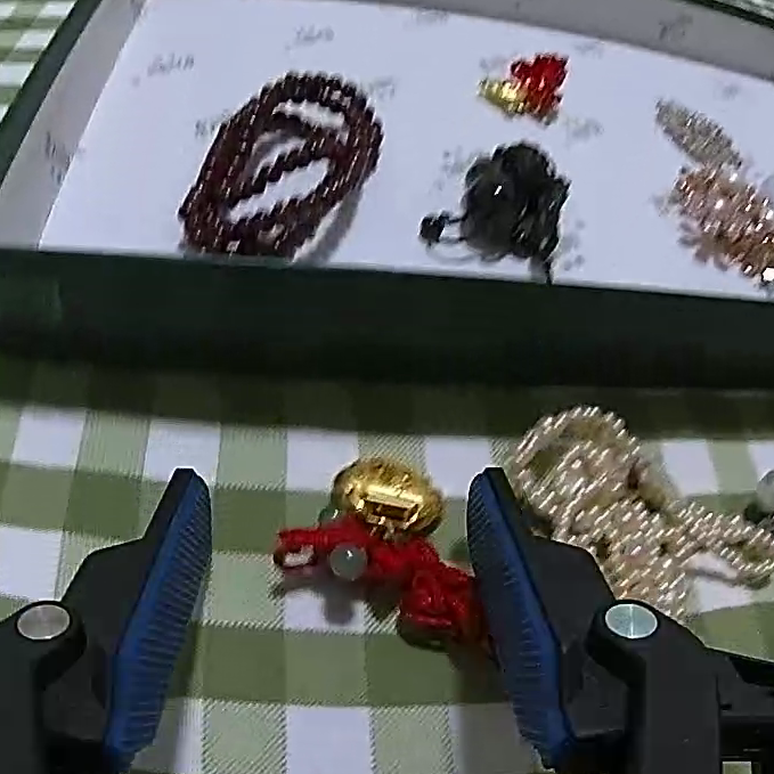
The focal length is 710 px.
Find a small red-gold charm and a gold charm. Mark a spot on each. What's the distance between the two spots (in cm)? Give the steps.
Small red-gold charm: at (532, 84), depth ≈ 23.9 cm
Gold charm: at (381, 491), depth ≈ 13.3 cm
Gap in the image plane ≈ 13.3 cm
Depth gap = 23.9 - 13.3 = 10.6 cm
Total distance = √(gap in the image plane² + depth gap²) = √(13.3² + 10.6²) = 17.0 cm
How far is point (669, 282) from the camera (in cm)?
19.1
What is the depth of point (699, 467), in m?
0.150
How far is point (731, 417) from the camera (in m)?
0.161
